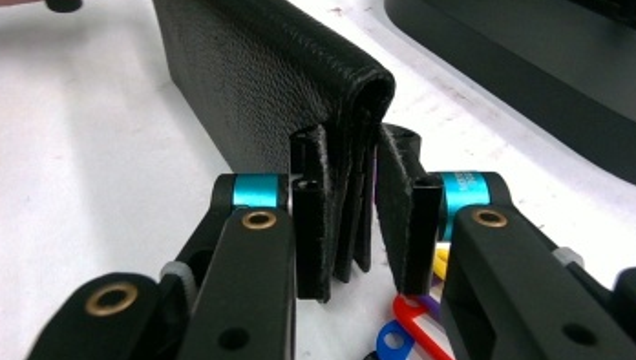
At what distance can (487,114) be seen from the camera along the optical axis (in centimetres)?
22.3

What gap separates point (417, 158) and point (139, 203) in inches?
5.82

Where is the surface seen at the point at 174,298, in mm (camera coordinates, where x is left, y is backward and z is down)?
(24, -65, 19)

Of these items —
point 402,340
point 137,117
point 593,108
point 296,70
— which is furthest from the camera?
point 137,117

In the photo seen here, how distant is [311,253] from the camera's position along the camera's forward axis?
0.285 feet

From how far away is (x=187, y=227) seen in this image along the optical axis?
0.592 feet

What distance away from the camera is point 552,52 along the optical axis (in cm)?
26.1

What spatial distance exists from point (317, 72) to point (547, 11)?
0.919ft

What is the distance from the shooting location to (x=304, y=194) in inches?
3.21

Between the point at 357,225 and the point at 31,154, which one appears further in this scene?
the point at 31,154

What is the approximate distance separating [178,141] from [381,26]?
0.17m

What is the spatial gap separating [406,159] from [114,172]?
0.17m

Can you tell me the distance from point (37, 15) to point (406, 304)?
14.54 inches

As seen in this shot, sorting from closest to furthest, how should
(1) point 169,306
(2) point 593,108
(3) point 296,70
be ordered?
(1) point 169,306
(3) point 296,70
(2) point 593,108

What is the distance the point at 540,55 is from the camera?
10.20 inches

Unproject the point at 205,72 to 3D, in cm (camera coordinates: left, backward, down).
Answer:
(5.3, -18.8, -5.1)

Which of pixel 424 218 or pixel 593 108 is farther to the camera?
pixel 593 108

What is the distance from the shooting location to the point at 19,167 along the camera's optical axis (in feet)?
0.69

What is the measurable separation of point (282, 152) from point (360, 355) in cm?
7.7

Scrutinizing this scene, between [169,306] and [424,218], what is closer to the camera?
[169,306]

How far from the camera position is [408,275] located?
0.296ft

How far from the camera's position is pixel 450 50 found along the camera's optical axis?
0.25 m

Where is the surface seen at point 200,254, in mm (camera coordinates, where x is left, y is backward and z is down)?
(23, -77, 15)
